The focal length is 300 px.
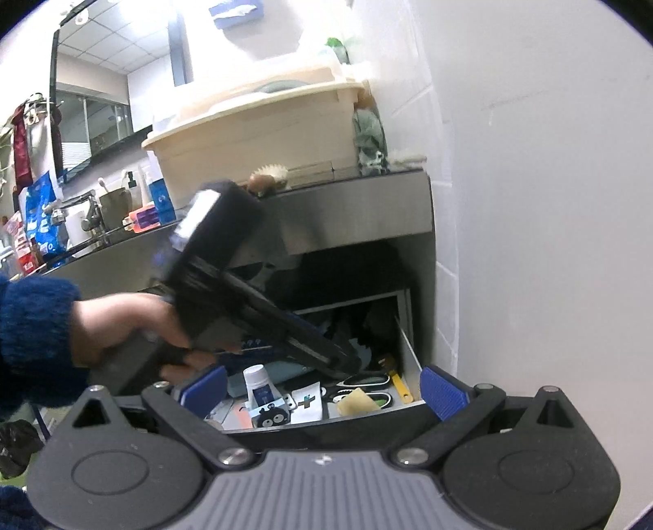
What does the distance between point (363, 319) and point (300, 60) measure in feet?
1.59

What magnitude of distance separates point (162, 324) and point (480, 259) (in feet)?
0.84

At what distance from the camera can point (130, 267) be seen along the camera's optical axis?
350 millimetres

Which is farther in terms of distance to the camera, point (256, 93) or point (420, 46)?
point (256, 93)

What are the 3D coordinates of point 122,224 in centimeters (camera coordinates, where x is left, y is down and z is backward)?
(60.3, -22.1, -74.8)

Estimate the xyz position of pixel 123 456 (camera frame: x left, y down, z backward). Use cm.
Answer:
(4.3, 3.4, -4.8)

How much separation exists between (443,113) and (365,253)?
1.325ft

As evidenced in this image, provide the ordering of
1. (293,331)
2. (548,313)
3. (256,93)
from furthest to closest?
(256,93), (293,331), (548,313)

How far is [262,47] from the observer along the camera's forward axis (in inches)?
25.32

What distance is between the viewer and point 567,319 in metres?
0.13

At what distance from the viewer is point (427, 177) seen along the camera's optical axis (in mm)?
317

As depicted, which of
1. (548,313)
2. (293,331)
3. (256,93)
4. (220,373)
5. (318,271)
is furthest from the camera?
(318,271)

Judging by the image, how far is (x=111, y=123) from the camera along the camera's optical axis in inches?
72.62

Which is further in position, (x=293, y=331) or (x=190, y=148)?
(x=190, y=148)

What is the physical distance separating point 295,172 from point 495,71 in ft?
1.37

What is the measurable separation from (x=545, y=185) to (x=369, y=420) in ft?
0.73

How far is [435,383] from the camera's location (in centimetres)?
11.0

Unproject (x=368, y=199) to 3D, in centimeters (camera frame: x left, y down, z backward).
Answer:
(-5.0, -11.0, -32.8)

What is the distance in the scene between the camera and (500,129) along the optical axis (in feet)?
0.51

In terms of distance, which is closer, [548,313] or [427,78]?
[548,313]

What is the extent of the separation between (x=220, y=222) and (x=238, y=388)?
371 mm

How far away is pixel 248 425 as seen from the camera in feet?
1.43

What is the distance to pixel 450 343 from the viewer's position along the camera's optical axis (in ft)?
1.19
